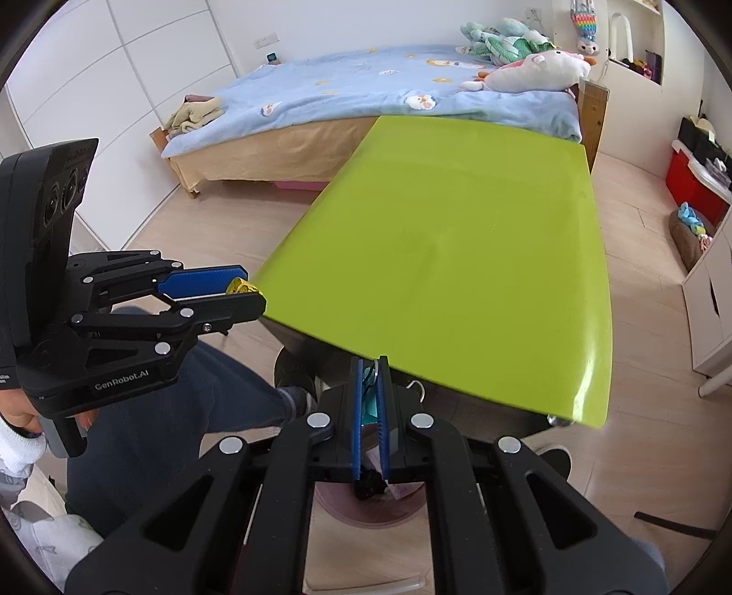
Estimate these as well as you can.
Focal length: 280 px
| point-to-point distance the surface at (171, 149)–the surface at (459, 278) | 1583 mm |
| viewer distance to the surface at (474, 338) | 262 mm |
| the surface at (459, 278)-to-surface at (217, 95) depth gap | 860 mm |
